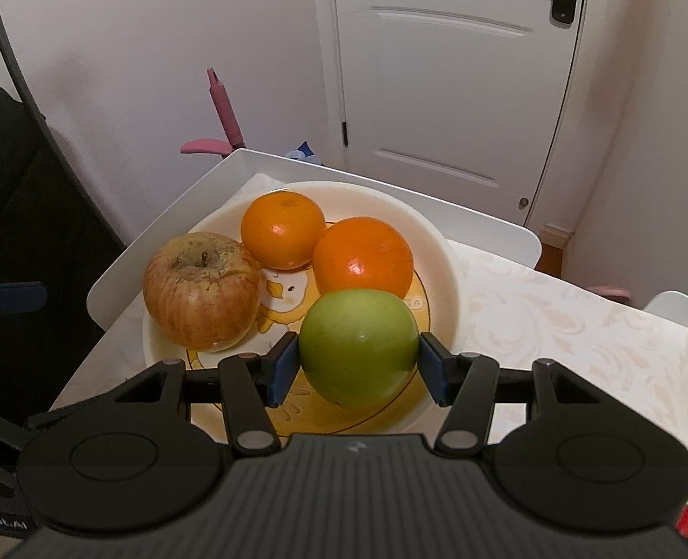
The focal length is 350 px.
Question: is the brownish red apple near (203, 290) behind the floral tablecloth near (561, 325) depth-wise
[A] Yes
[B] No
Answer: [B]

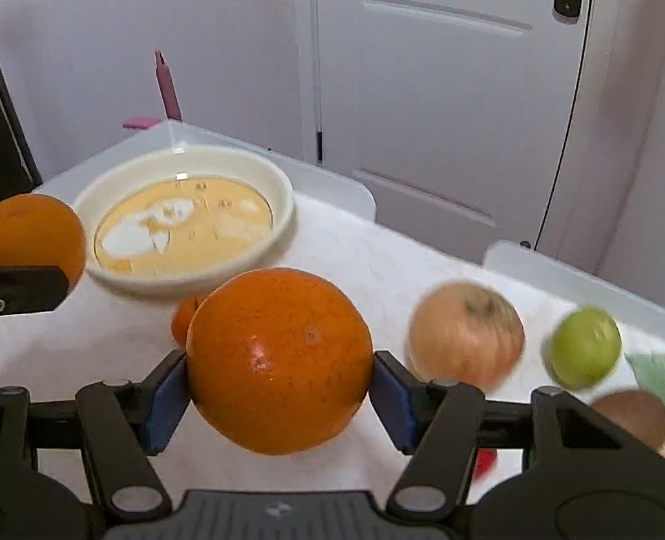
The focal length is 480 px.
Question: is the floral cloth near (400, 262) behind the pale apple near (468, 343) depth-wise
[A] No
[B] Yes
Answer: [B]

